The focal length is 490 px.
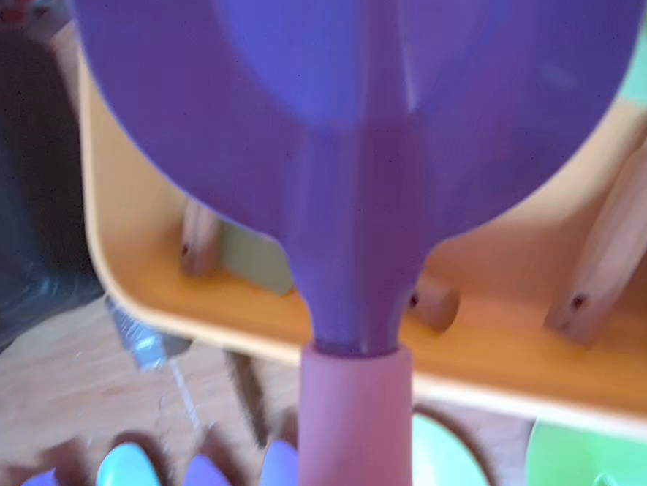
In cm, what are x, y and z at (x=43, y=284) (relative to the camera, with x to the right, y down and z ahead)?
(-18.3, 2.7, 33.7)

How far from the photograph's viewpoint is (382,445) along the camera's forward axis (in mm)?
70

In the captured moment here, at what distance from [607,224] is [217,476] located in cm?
28.2

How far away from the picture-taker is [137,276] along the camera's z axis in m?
0.296

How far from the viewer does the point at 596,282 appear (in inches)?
7.89

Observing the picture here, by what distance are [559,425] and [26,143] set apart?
14.77 inches

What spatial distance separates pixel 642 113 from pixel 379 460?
0.219 meters

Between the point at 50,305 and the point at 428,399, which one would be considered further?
the point at 50,305

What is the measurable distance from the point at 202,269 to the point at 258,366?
73mm

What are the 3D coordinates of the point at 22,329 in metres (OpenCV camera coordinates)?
(-0.230, 0.063, 0.392)

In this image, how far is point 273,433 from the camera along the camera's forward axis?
1.070 ft

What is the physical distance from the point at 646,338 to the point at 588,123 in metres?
0.179

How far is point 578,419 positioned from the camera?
6.67 inches

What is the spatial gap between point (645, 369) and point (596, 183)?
83mm

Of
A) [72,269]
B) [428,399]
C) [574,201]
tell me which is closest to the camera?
[574,201]

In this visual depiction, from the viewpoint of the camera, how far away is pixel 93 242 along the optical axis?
11.44 inches

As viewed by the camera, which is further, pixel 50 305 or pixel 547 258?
pixel 50 305

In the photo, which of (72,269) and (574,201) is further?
(72,269)

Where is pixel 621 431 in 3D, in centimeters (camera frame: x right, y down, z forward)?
(10.6, 6.2, 16.3)

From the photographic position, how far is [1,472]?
1.617 feet

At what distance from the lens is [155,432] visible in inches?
15.06

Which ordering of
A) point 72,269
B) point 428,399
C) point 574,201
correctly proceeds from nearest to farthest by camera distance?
point 574,201 < point 428,399 < point 72,269

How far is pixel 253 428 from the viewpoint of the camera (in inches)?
12.57
